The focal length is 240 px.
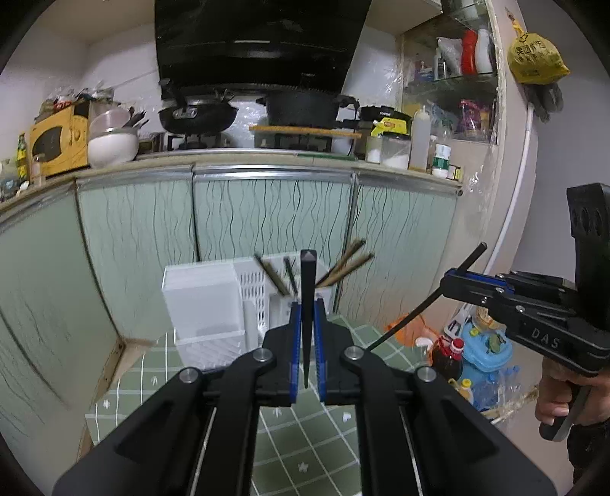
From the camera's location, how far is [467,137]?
0.668 m

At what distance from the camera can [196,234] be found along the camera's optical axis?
0.624 meters

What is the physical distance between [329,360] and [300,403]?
313 mm

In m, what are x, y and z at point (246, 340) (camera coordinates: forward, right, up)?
(0.326, -0.088, -0.131)

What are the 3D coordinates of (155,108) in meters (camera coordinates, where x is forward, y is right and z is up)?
(0.848, -0.763, 0.740)

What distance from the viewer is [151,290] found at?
668 mm

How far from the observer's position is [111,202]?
518 mm

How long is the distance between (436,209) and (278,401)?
2.732 ft

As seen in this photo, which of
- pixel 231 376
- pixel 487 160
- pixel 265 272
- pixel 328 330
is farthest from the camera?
pixel 487 160

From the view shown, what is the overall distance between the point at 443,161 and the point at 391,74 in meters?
0.721

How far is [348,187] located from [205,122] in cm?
54.7

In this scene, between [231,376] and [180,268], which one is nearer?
[231,376]

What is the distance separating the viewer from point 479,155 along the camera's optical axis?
1.933 ft

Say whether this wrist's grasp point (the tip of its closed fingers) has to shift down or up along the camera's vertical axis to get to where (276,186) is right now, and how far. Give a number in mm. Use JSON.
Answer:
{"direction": "up", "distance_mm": 212}

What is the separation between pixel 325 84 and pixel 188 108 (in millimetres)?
655

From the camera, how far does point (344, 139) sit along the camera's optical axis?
109.1cm

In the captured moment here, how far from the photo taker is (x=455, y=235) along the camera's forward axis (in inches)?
29.90

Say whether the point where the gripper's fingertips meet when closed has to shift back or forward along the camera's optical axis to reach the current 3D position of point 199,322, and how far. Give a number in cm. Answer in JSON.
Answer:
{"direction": "forward", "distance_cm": 16.6}

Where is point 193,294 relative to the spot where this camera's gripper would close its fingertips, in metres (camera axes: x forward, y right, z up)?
(0.147, -0.145, -0.020)

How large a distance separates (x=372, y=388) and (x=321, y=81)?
118.3cm

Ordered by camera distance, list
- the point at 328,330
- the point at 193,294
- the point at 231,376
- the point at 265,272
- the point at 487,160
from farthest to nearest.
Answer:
the point at 487,160 → the point at 193,294 → the point at 265,272 → the point at 328,330 → the point at 231,376

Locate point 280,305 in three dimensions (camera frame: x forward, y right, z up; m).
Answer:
(0.317, -0.034, -0.072)

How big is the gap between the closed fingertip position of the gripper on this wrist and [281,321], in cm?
21.5

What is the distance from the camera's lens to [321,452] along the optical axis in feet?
0.786

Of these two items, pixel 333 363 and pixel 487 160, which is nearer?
pixel 333 363

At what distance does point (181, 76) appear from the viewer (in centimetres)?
74.6

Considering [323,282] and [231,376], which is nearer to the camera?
[231,376]
